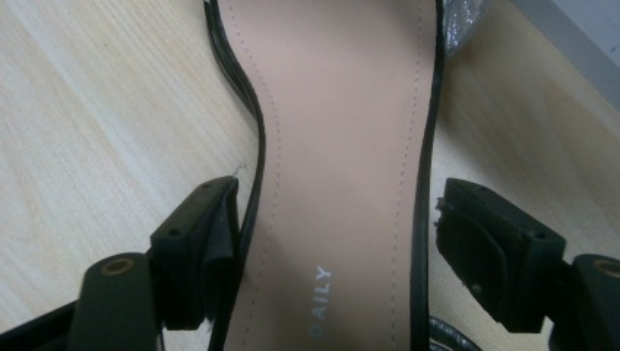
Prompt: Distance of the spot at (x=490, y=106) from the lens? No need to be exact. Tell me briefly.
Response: Its depth is about 12 cm.

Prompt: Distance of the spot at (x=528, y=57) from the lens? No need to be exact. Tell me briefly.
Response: Its depth is about 12 cm.

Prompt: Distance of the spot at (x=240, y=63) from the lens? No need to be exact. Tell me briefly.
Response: Its depth is about 11 cm.

